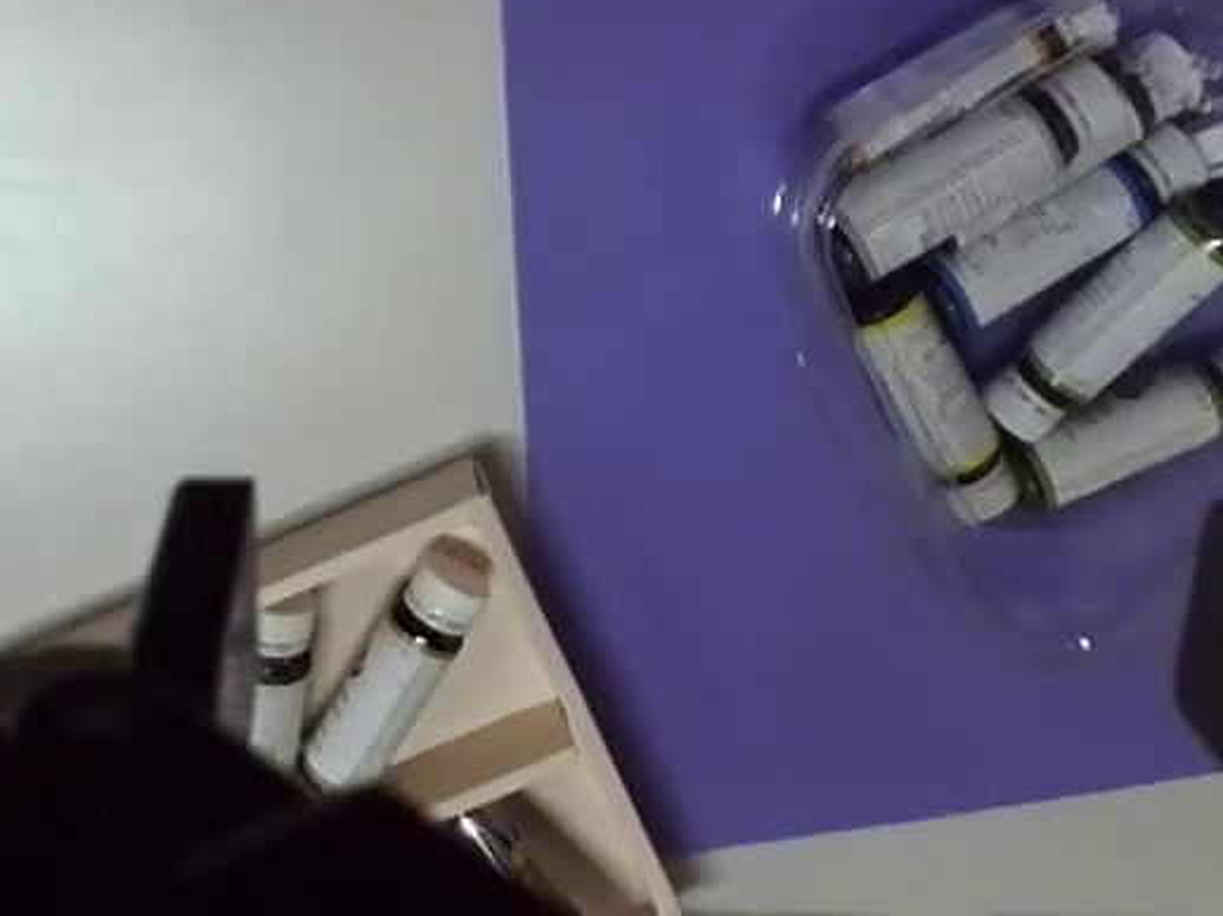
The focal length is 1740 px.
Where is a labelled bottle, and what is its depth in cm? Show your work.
Location: (1044, 138)
Edge pixels: (842, 243), (1191, 57)
Size in the image = sqrt((1191 - 842)^2 + (243 - 57)^2) = 395 px
True size ≈ 10.3 cm
Distance from the camera = focal length * true size / size in the image = 1740 * 10.3 / 395 = 45.4 cm
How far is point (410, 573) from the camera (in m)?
0.500
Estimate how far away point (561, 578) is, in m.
0.514
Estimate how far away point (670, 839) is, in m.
0.555
